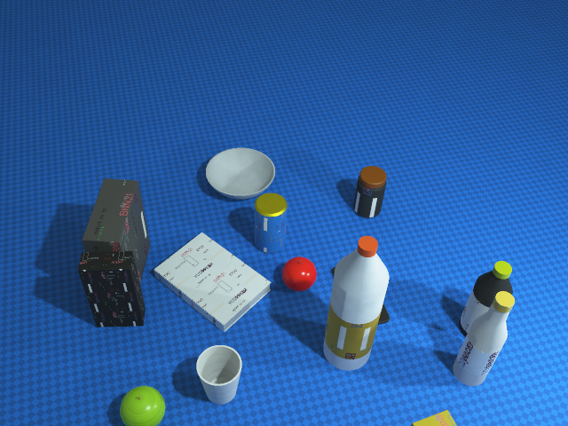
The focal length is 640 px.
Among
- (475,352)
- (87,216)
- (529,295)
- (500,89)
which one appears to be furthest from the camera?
(500,89)

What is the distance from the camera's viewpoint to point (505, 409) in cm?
113.3

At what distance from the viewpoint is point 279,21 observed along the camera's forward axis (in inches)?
77.72

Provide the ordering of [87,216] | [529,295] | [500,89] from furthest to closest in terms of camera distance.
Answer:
[500,89]
[87,216]
[529,295]

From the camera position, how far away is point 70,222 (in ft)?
4.577

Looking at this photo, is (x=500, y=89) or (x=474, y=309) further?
(x=500, y=89)

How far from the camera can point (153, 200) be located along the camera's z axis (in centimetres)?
144.8

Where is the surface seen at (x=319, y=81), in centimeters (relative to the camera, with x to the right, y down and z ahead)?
(9.9, -36.5, 177.3)

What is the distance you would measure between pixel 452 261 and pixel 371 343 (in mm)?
324

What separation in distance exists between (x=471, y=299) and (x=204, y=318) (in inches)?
19.83

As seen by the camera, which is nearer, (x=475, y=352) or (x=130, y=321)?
(x=475, y=352)

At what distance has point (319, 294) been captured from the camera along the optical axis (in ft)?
4.225

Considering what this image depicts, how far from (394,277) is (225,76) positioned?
783 mm

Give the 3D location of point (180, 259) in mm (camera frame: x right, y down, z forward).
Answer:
(-210, 95, 1303)

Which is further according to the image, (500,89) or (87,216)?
(500,89)

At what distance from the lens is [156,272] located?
128.2cm

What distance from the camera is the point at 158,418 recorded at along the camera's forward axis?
1057 mm

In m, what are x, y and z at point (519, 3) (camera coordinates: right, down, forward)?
(0.770, -0.683, 2.096)

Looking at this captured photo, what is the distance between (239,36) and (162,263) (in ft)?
2.901

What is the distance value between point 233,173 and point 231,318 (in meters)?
0.415

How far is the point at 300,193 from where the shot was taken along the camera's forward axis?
58.13 inches

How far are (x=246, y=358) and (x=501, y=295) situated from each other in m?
0.469

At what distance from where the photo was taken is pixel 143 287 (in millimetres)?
1285
